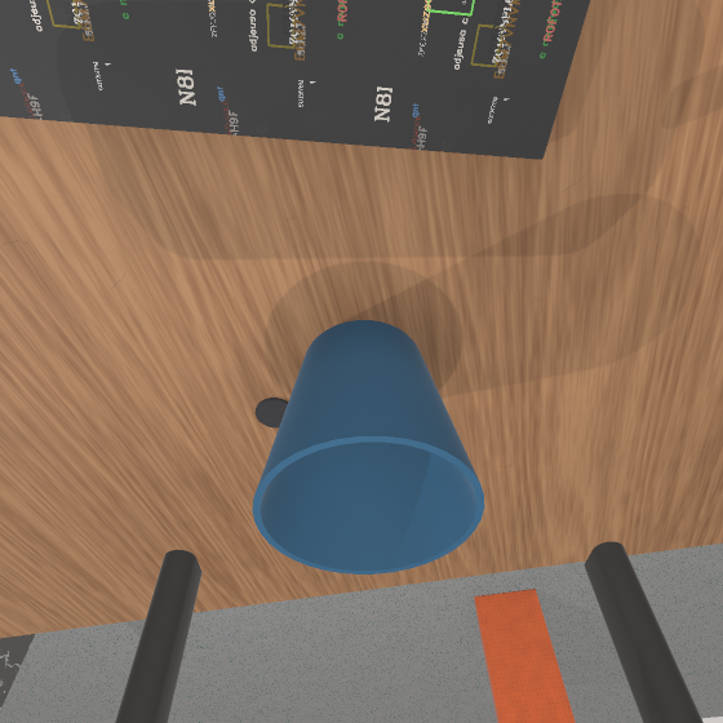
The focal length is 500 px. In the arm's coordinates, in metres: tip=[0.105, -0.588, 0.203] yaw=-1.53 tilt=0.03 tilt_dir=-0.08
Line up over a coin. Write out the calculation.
Coin: pixel (271, 412)
Going straight down, the gripper lands at: (372, 288)
Offset right in the image ≈ -0.056 m
Offset up in the image ≈ -0.078 m
Image right, in the arm's axes = (cos(yaw), sin(yaw)) = (cos(-1.53), sin(-1.53)) = (0.041, -0.999)
Image up, in the arm's axes = (-sin(yaw), cos(yaw)) = (0.999, 0.041)
Move = offset right × image right + offset up × image up = -0.056 × (0.041, -0.999) + (-0.078) × (0.999, 0.041) = (-0.080, 0.053) m
Goal = tip + move = (0.105, -0.588) + (-0.080, 0.053) = (0.025, -0.535) m
Distance to move = √((-0.080)² + 0.053²) = 0.096 m
Already lined up (within 0.02 m)? 0.096 ≥ 0.02, so no
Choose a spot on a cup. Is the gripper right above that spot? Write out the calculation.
Cup: pixel (367, 483)
Going straight down, the gripper lands at: (372, 288)
Offset right in the image ≈ -0.003 m
Offset up in the image ≈ -0.084 m
Image right, in the arm's axes = (cos(yaw), sin(yaw)) = (cos(-1.53), sin(-1.53)) = (0.041, -0.999)
Image up, in the arm's axes = (-sin(yaw), cos(yaw)) = (0.999, 0.041)
Move = offset right × image right + offset up × image up = -0.003 × (0.041, -0.999) + (-0.084) × (0.999, 0.041) = (-0.084, 0.000) m
Goal = tip + move = (0.105, -0.588) + (-0.084, 0.000) = (0.021, -0.588) m
Distance to move = √((-0.084)² + 0.000²) = 0.084 m
Lined up (within 0.02 m)? 0.084 ≥ 0.02, so no
